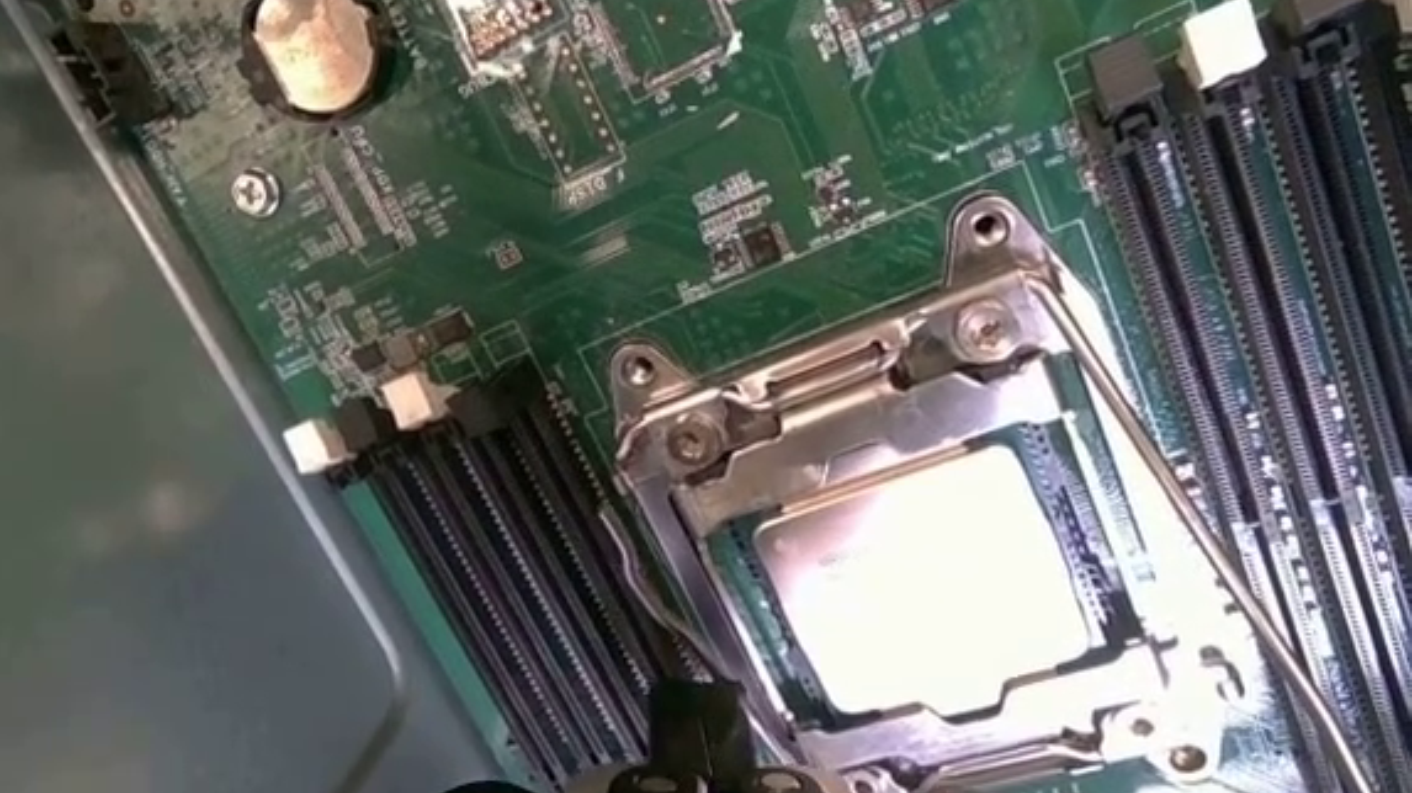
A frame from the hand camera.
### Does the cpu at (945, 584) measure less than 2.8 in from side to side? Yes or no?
yes

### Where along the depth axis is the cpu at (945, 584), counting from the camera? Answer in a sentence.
The estimated depth of the cpu at (945, 584) from the camera is 5.9 in.

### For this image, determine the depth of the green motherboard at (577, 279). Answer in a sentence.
Seen from the camera, the green motherboard at (577, 279) lies at a depth of 6.0 in.

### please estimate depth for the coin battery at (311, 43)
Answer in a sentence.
The z-distance from the camera to the coin battery at (311, 43) is 5.7 in.

